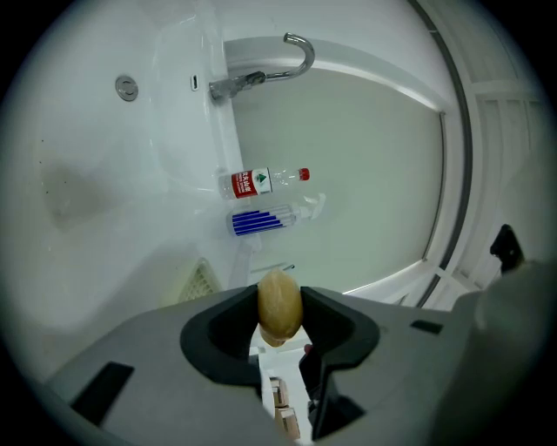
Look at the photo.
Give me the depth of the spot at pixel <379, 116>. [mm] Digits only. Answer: 511
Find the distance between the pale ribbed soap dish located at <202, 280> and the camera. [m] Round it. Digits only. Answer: 0.16
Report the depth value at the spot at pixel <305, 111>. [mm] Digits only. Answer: 482
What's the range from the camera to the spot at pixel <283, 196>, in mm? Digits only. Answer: 613
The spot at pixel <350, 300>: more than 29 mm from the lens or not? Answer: yes
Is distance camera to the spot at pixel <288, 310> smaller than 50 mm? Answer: no
